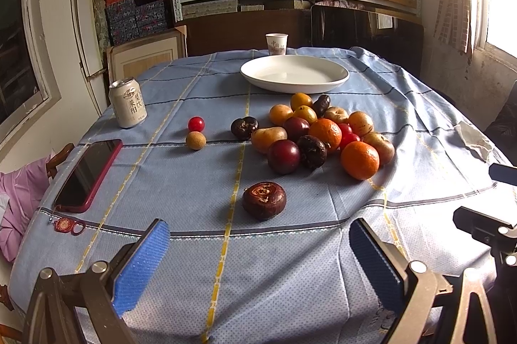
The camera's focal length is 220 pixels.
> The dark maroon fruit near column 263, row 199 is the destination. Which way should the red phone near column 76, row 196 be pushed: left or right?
right
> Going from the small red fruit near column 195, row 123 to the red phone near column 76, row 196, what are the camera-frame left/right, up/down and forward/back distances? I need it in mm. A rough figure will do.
left: 160 mm; down: 109 mm; back: 105 mm
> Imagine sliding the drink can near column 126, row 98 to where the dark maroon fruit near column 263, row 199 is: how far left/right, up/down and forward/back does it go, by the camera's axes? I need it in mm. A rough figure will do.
right: 249 mm; down: 150 mm; back: 148 mm
